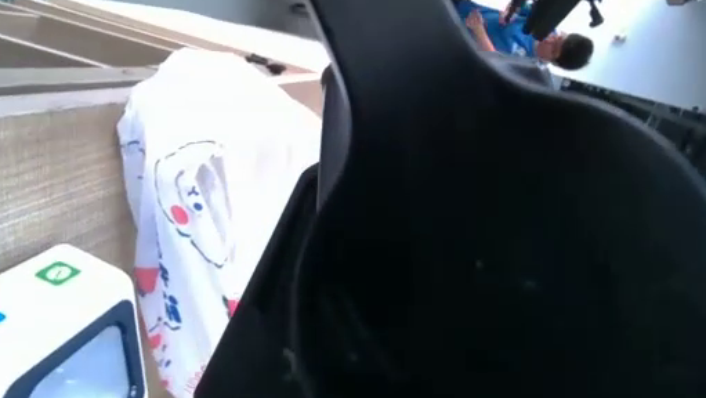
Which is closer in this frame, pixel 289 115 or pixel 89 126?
pixel 89 126

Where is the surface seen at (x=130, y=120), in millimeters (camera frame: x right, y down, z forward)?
(-144, -51, 295)

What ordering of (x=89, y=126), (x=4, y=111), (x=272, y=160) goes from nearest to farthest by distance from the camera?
(x=4, y=111) → (x=89, y=126) → (x=272, y=160)

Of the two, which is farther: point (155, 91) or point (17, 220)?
point (155, 91)

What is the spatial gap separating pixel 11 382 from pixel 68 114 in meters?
0.14

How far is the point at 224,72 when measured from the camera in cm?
33.7

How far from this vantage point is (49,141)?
0.25 m

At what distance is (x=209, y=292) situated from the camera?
323 millimetres

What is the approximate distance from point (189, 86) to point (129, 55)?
616 millimetres

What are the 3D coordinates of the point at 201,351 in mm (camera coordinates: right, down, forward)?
(-122, 123, 367)

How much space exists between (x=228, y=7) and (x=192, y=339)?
1.66m

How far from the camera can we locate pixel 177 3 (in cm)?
146.6

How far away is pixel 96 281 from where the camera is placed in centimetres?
26.2

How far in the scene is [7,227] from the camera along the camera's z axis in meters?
0.24

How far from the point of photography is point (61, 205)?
10.82 inches

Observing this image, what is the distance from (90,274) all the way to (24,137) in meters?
0.08

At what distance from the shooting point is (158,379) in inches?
17.71

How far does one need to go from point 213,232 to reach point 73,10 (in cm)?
84.4

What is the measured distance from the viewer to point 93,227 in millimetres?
308

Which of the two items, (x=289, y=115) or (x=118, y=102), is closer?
(x=118, y=102)

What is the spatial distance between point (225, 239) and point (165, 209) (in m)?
0.04

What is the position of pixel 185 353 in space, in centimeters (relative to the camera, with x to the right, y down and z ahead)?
(-13.8, 12.8, 37.7)

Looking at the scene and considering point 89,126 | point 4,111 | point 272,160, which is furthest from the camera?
point 272,160
